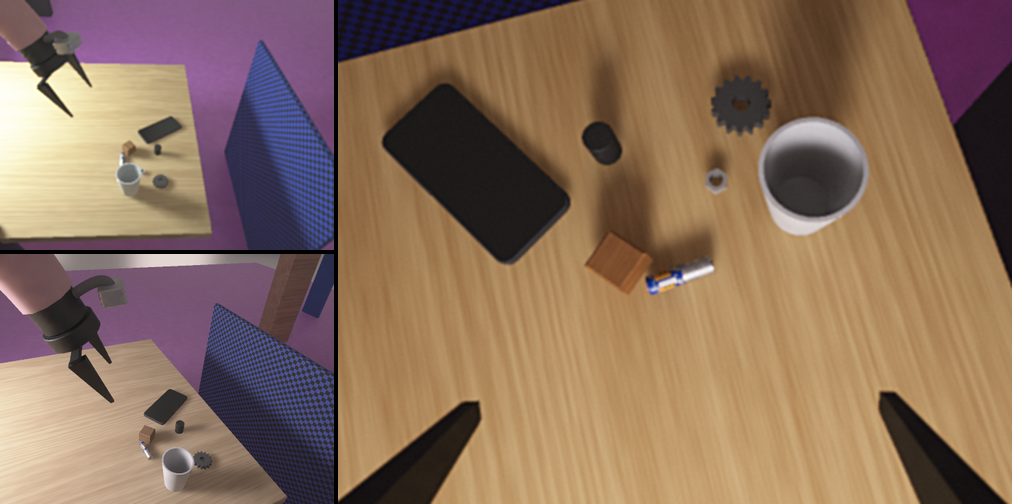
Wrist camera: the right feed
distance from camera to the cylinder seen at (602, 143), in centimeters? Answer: 40.6 centimeters
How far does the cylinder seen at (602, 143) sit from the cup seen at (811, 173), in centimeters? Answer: 15.7 centimeters
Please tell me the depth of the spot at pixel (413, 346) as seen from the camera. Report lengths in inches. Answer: 16.8 inches
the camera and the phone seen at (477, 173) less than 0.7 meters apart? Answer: yes
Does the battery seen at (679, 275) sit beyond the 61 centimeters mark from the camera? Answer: no
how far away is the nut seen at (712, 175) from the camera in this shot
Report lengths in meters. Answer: 0.417 meters
